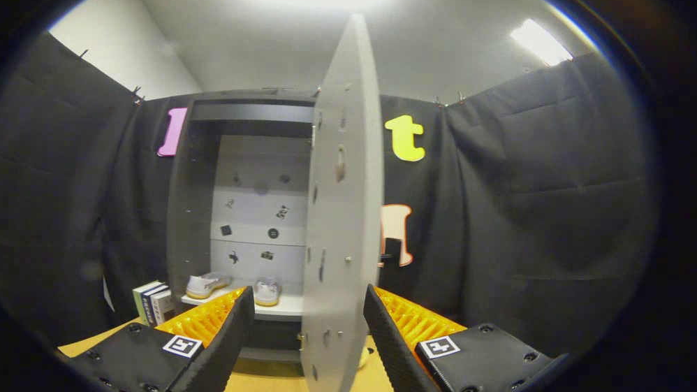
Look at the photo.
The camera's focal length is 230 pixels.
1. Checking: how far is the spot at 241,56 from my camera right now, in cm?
185
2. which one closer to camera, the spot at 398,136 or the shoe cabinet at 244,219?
shoe cabinet at 244,219
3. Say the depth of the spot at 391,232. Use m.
0.96
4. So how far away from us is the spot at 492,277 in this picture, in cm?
76
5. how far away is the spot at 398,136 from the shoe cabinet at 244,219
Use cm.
81
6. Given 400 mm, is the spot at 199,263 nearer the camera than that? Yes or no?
No
